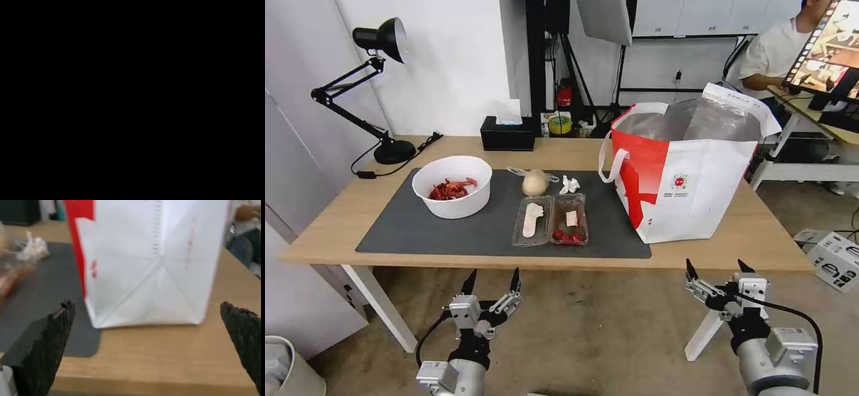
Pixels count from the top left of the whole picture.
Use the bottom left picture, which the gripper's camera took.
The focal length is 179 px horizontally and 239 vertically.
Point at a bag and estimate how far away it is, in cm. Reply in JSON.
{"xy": [152, 245], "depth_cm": 26.1}
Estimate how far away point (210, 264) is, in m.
0.29
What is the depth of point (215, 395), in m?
0.24
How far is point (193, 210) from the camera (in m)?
0.25
